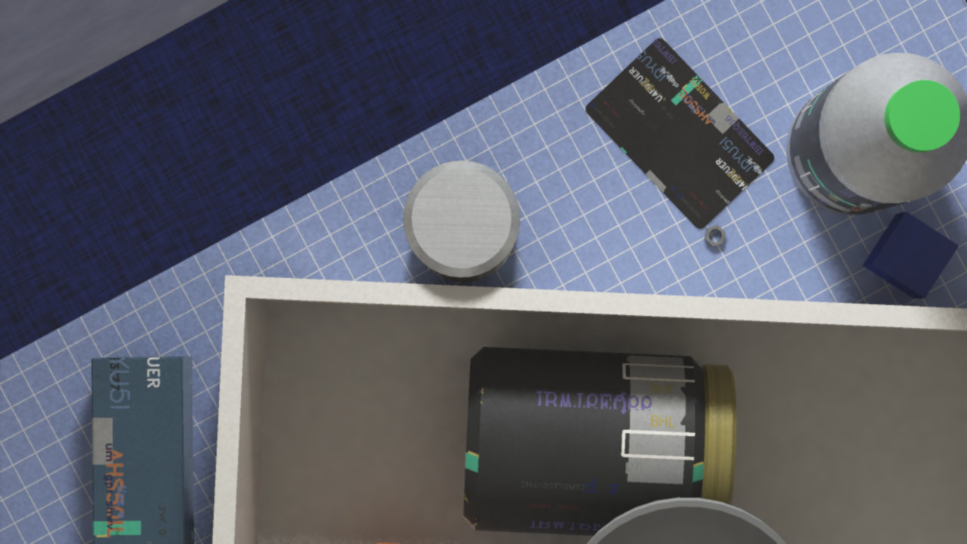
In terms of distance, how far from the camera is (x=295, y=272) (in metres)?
1.234

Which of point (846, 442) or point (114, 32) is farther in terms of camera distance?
point (114, 32)

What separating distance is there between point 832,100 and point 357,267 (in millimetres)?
272

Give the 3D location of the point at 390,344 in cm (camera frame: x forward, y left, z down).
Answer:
(123.1, 4.7, 3.6)

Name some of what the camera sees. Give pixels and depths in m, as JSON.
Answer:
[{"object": "card", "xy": [679, 133], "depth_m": 1.235}, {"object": "can", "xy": [461, 221], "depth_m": 1.101}]

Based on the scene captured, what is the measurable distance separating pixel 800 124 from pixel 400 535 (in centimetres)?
28.7

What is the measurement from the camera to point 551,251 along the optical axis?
123.5 cm

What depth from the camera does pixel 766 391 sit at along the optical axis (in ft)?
4.036

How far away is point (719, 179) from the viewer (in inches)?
48.61

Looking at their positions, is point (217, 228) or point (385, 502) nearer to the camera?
point (385, 502)

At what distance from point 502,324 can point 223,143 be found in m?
0.923

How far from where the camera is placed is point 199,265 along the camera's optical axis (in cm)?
123.5

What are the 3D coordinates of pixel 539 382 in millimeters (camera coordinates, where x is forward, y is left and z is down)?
(1152, -26, 52)

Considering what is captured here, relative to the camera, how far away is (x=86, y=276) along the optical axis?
2111 millimetres

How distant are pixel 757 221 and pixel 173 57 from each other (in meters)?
0.983

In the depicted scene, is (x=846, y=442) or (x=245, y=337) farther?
(x=846, y=442)

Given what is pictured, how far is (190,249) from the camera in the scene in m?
2.111

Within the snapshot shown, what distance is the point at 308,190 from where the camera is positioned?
6.931ft
